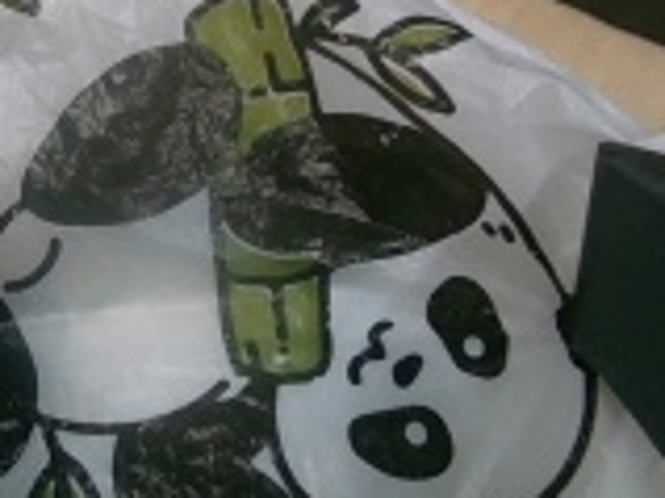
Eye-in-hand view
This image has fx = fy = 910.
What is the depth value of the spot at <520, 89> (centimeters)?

~12.9 centimeters

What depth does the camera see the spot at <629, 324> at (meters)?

~0.092 meters

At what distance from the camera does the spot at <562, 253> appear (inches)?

~4.6 inches

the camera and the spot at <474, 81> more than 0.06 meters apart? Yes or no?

Yes

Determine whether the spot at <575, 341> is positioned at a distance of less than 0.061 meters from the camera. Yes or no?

No

